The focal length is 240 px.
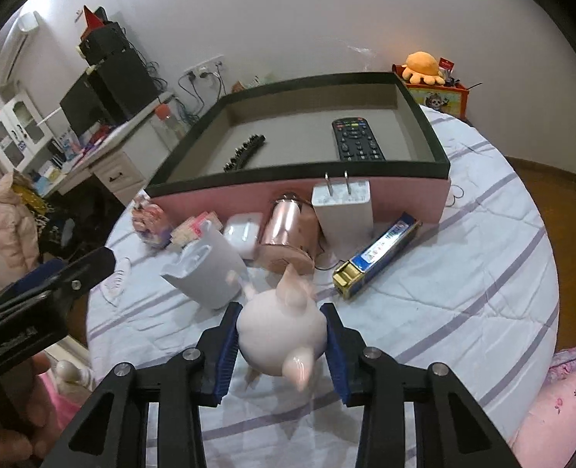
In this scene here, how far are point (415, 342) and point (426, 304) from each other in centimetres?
2.7

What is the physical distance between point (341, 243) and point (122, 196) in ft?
4.153

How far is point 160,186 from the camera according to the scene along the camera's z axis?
211 millimetres

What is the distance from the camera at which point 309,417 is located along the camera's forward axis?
0.365ft

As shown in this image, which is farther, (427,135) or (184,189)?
(184,189)

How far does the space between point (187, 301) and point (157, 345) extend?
0.050m

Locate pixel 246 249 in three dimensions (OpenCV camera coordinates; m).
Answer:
(-0.033, 0.013, 0.190)

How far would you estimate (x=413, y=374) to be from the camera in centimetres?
6.3

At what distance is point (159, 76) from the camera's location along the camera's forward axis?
0.996m

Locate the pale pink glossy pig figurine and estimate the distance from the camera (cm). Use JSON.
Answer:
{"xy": [282, 333], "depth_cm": 8.3}

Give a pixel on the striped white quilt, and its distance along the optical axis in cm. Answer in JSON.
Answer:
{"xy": [438, 313], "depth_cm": 12.9}

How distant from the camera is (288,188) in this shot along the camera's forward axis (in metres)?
0.181

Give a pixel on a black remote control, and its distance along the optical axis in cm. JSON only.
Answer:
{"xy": [356, 140], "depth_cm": 23.4}

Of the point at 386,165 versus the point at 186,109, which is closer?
the point at 386,165

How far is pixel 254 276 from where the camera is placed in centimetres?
18.8

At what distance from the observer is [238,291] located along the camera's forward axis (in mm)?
182

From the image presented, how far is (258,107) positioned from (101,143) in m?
1.026

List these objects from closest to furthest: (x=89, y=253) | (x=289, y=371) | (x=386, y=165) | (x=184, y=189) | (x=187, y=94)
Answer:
(x=289, y=371)
(x=89, y=253)
(x=386, y=165)
(x=184, y=189)
(x=187, y=94)

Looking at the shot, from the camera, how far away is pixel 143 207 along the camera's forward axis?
217 millimetres

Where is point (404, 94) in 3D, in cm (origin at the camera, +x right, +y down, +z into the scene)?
(14.3, -17.3, 23.0)

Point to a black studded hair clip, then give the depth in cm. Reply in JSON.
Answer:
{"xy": [246, 152], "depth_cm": 28.1}
